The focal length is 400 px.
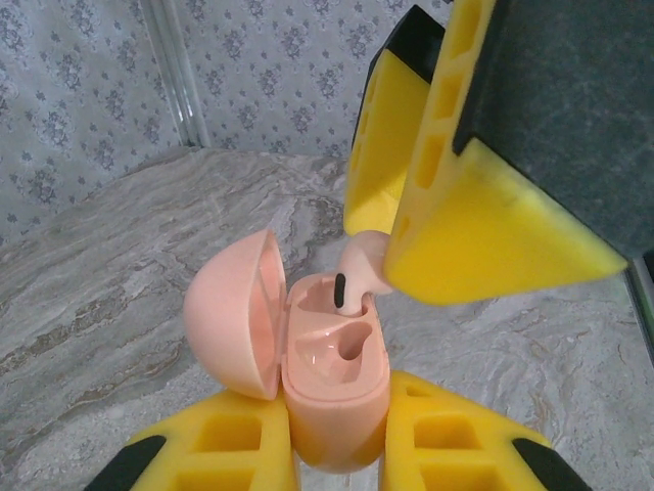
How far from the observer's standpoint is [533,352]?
1.036 ft

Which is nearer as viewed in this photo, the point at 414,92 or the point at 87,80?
the point at 414,92

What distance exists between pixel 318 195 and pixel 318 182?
1.61 inches

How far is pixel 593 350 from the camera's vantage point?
313mm

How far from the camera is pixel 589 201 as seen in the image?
0.199 ft

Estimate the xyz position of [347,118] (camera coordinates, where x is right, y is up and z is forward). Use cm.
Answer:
(2.8, 22.4, 70.2)

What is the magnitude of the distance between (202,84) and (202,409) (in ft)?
2.662

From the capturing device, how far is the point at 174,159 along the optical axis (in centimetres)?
71.0

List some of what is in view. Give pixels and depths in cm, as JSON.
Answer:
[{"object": "pink charging case", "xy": [332, 378], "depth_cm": 7.5}, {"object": "pale pink earbud", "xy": [360, 267], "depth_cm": 8.8}]

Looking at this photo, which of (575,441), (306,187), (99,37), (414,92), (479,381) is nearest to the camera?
(414,92)

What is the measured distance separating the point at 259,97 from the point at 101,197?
326 millimetres

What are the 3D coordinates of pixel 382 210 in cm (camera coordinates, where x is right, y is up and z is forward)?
(1.7, 1.2, 13.9)

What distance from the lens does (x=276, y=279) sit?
3.50 inches

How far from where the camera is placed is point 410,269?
8.0 cm

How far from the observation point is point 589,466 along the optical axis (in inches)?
9.58

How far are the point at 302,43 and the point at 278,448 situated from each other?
70.0cm

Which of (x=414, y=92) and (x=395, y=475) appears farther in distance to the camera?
(x=414, y=92)

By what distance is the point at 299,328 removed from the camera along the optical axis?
8.2 centimetres
